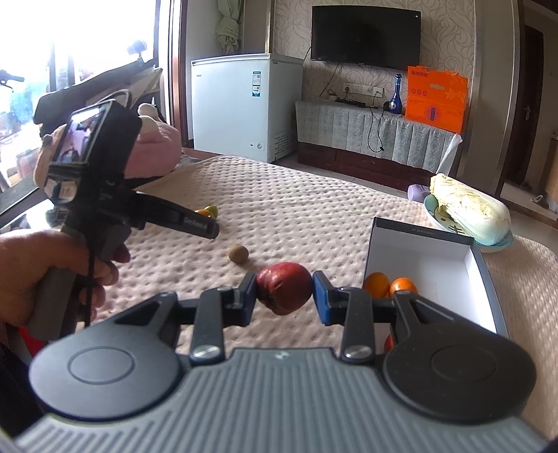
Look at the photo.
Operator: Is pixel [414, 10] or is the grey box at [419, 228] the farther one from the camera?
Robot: pixel [414, 10]
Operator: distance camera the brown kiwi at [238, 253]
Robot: 0.3 meters
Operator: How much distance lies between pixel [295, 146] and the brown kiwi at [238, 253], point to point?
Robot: 2.0 meters
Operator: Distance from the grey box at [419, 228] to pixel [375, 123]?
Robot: 1.5 meters
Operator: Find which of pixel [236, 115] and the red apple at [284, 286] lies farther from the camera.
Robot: pixel [236, 115]
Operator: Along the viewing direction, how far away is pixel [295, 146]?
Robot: 2.2 meters
